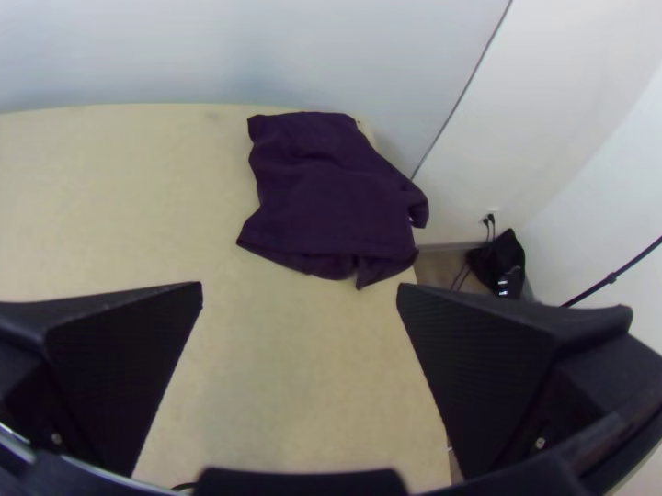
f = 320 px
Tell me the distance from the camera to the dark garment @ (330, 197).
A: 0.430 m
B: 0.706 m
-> A: 0.430 m
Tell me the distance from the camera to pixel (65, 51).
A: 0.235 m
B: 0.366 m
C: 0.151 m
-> B: 0.366 m
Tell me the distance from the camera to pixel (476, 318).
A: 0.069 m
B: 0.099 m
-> A: 0.069 m
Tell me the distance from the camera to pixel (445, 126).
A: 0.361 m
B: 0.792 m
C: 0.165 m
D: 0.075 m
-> B: 0.792 m
